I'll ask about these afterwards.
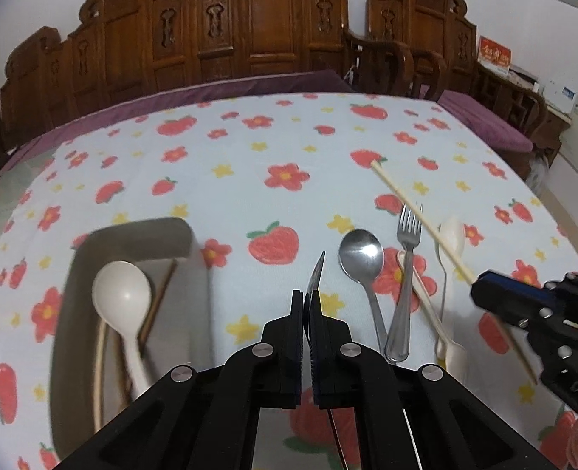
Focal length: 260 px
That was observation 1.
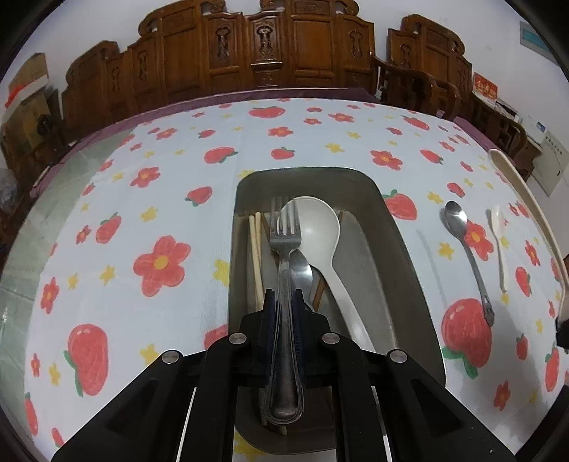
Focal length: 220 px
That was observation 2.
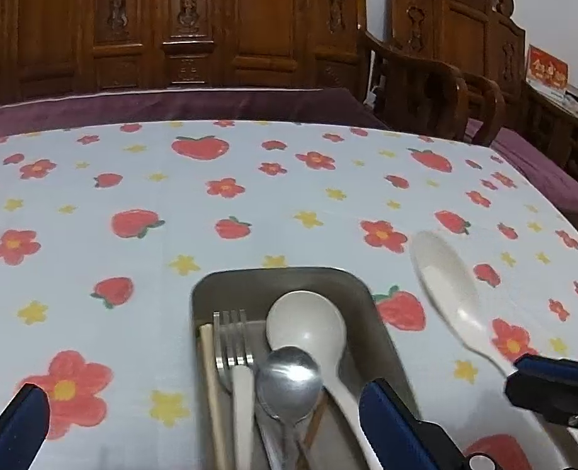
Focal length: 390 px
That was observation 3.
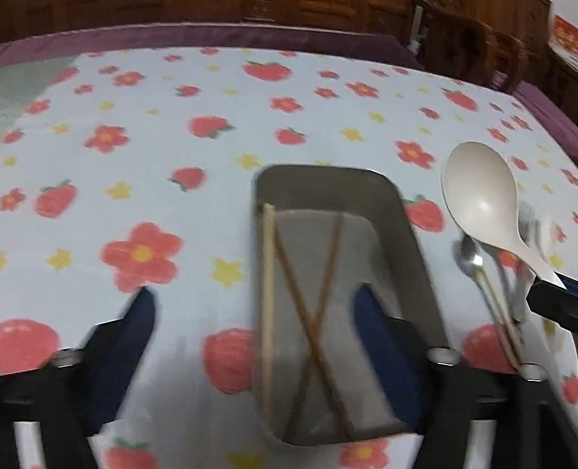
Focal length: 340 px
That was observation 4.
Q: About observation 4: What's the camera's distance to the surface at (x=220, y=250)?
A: Its depth is about 27.5 cm.
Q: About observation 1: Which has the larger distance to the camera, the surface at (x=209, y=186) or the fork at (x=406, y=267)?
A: The farther one is the surface at (x=209, y=186).
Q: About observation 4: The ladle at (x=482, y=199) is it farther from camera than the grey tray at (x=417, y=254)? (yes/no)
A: No.
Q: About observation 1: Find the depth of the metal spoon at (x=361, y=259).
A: Roughly 22.0 cm.
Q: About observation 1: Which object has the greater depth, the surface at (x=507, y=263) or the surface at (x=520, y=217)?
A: The more distant is the surface at (x=520, y=217).
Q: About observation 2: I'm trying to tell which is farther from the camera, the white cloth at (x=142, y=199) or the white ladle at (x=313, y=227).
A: The white cloth is the farther one.
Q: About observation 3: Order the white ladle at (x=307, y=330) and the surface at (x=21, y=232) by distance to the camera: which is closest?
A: The white ladle at (x=307, y=330) sits closer.
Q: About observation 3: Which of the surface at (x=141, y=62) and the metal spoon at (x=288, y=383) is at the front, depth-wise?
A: The metal spoon at (x=288, y=383), by the look of it.
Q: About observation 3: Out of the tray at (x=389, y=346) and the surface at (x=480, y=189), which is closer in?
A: It's the tray at (x=389, y=346).
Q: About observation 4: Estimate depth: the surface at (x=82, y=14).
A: The camera is 91.7 cm from the surface at (x=82, y=14).
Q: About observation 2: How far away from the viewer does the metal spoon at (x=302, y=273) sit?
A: 16.9 cm from the camera.
